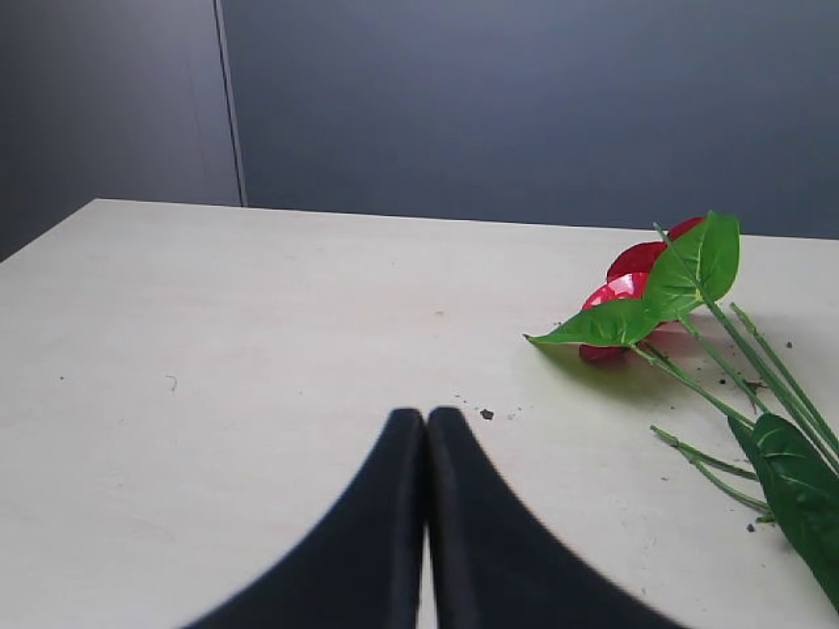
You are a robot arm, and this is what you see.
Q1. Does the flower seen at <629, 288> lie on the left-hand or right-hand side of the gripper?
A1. right

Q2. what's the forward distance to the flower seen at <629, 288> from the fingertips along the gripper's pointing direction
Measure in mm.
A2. 343

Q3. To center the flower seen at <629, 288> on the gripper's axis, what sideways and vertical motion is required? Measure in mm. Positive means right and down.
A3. [154, 97]

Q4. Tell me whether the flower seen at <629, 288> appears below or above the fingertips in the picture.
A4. above

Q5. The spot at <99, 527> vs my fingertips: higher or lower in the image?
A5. lower

